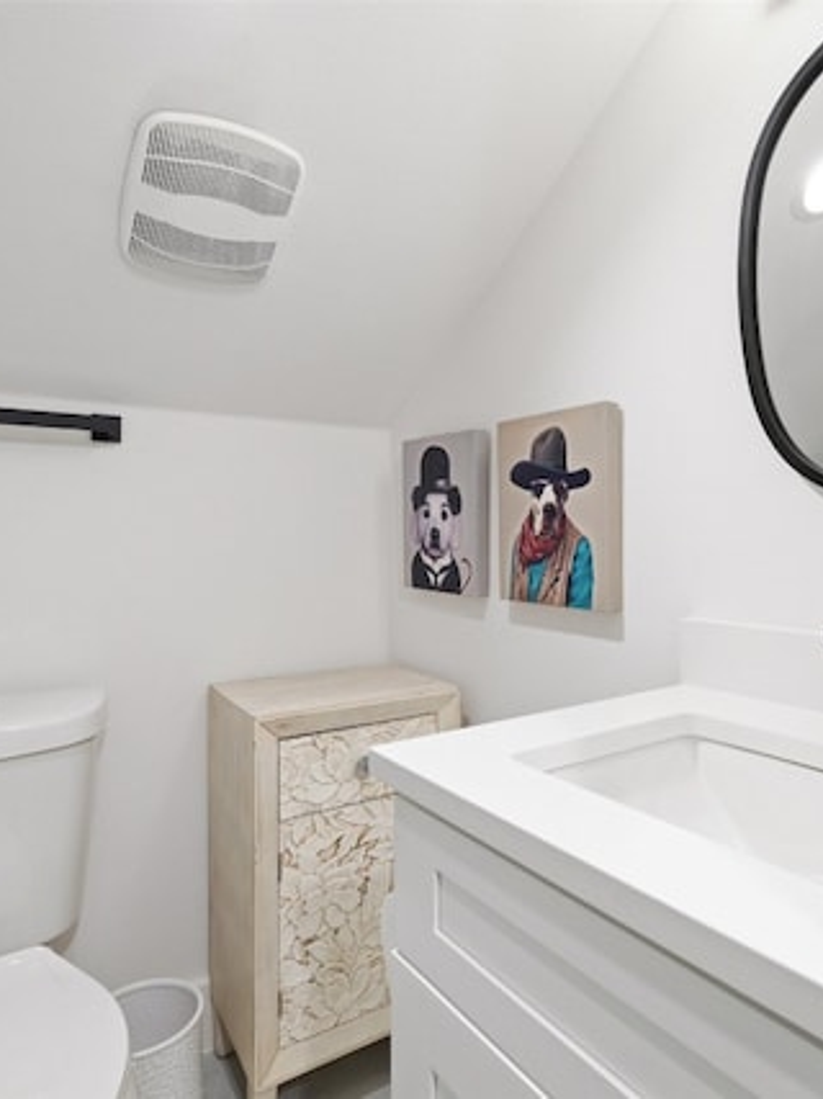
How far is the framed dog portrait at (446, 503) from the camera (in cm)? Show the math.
Edge pixels: (448, 432), (448, 594)
Physical span ≈ 34.2 cm
Span in pixels = 594 - 432 = 162 px
Focal length ≈ 690 px
Distance from the camera = focal length * physical span / span in pixels = 690 * 34.2 / 162 = 145.7 cm
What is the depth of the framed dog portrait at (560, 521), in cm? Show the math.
Edge pixels: (560, 410), (558, 608)
Physical span ≈ 34.1 cm
Span in pixels = sqrt((560 - 558)^2 + (608 - 410)^2) = 198 px
Distance from the camera = focal length * physical span / span in pixels = 690 * 34.1 / 198 = 118.8 cm
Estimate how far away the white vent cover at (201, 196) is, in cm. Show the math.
Edge pixels: (121, 197), (297, 196)
Physical span ≈ 28.0 cm
Span in pixels = sqrt((297 - 121)^2 + (197 - 196)^2) = 176 px
Distance from the camera = focal length * physical span / span in pixels = 690 * 28.0 / 176 = 109.8 cm
